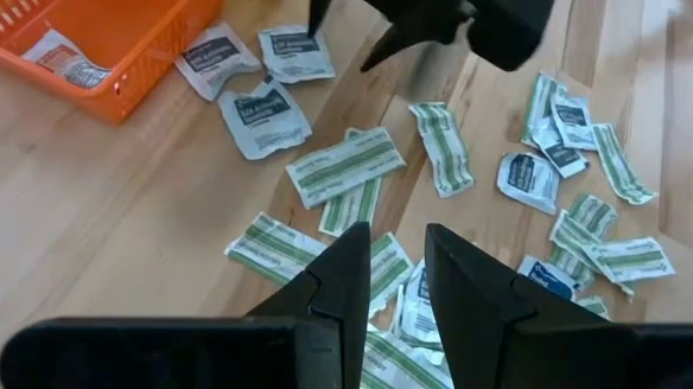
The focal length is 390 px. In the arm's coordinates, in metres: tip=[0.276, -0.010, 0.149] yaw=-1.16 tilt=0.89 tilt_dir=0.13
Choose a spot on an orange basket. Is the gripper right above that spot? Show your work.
Orange basket: at (110, 21)
Where the gripper would land: (303, 319)
Offset right in the picture: about -0.151 m
Offset up in the picture: about 0.188 m
Picture right, in the arm's axes = (cos(yaw), sin(yaw)) = (cos(-1.16), sin(-1.16)) = (0.399, -0.917)
Picture up, in the arm's axes = (-sin(yaw), cos(yaw)) = (0.917, 0.399)
Move = offset right * picture right + offset up * picture up = -0.151 * (0.399, -0.917) + 0.188 * (0.917, 0.399) = (0.112, 0.213) m
Target = tip + move = (0.276, -0.010) + (0.112, 0.213) = (0.388, 0.203) m
Length of the move = sqrt(0.112^2 + 0.213^2) = 0.241 m
Lined up (within 0.02 m)? 0.241 >= 0.02, so no
